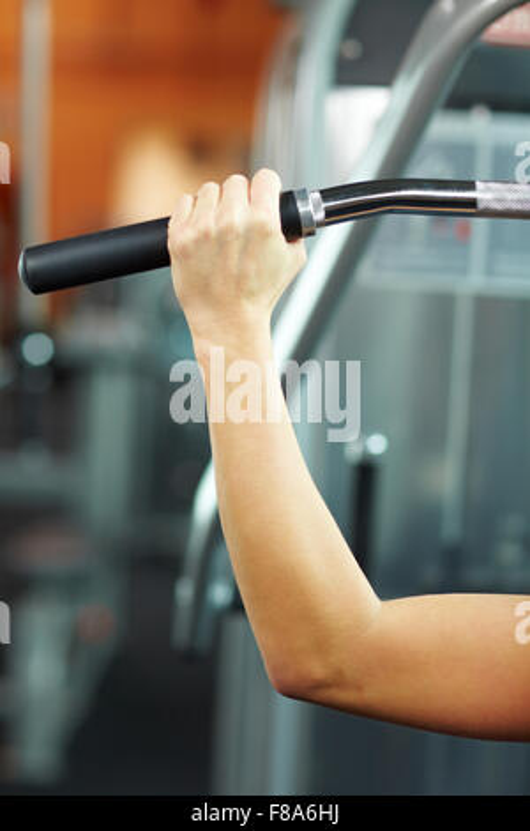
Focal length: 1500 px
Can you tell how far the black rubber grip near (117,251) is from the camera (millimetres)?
1041 millimetres
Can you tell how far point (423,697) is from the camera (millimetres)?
1120 millimetres
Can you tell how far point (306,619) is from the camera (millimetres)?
1038 millimetres
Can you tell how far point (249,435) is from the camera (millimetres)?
1015 millimetres
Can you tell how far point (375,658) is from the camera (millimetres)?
1099 millimetres
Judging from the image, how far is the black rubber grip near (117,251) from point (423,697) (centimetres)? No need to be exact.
40 centimetres
